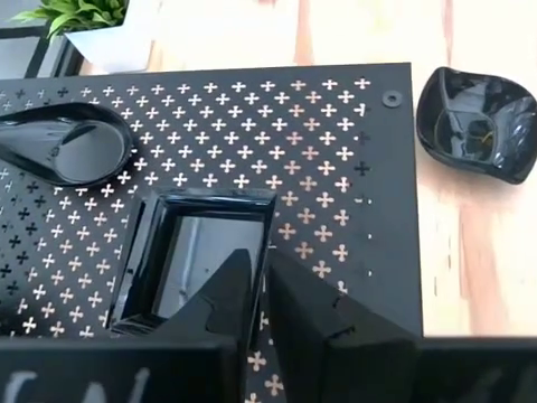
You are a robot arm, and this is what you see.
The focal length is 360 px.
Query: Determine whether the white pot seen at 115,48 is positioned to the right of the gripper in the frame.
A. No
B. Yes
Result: A
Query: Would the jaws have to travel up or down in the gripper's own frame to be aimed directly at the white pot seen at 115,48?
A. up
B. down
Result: A
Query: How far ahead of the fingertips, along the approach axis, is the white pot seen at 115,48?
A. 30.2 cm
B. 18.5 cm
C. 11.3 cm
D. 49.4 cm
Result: A
